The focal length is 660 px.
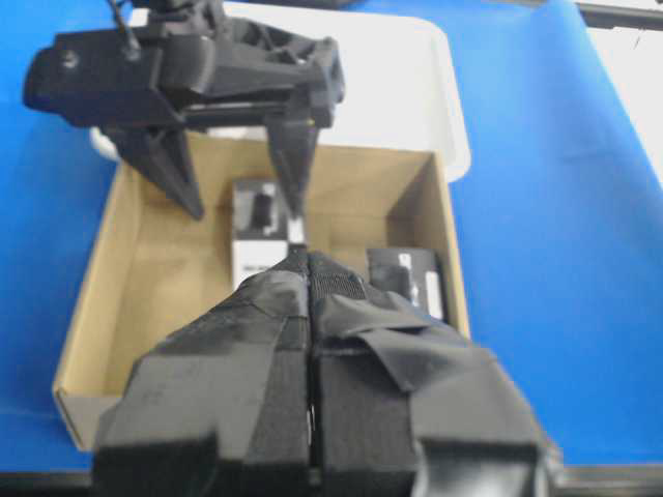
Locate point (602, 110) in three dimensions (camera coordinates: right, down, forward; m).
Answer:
(0.266, -0.126, 0.616)

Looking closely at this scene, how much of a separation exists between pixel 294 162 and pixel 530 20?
43.8cm

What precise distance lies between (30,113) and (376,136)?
0.964 feet

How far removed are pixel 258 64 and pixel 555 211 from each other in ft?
1.02

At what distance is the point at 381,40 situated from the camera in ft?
2.05

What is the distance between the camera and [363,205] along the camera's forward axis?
0.51m

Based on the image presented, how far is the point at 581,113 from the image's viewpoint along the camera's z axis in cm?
61.2

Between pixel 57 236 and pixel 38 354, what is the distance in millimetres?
98

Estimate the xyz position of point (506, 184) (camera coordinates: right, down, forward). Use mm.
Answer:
(155, -49, 547)

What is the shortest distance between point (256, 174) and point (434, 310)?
0.17 metres

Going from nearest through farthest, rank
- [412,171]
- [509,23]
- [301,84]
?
[301,84] → [412,171] → [509,23]

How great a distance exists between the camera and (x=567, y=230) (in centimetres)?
52.0

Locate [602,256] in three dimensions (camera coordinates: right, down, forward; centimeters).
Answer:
(21.8, 0.9, 50.6)

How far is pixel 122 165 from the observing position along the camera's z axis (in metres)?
0.43

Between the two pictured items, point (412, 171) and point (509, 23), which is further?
point (509, 23)

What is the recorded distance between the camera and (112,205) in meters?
0.41

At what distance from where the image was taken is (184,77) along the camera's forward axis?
0.30m

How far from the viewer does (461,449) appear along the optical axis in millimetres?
74

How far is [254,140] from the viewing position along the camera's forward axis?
0.46 m

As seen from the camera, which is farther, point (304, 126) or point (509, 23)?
point (509, 23)

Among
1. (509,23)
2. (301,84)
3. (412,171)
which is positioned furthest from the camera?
(509,23)

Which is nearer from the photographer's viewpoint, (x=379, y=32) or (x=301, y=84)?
(x=301, y=84)

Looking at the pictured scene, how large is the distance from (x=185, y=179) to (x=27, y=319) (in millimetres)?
138
